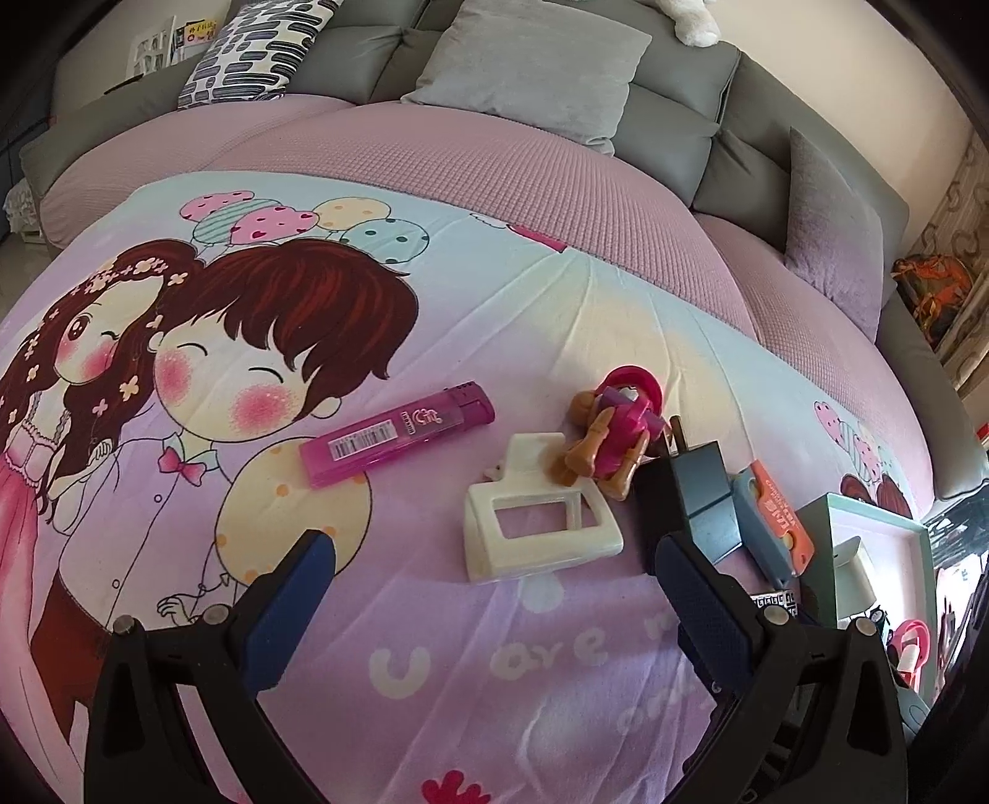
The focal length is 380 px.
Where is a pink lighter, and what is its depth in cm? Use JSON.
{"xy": [338, 456], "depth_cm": 13.4}
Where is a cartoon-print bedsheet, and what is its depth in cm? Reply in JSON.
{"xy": [228, 319], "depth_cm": 15.6}
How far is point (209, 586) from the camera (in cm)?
10.1
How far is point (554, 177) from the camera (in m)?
0.39
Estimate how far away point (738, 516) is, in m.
0.17
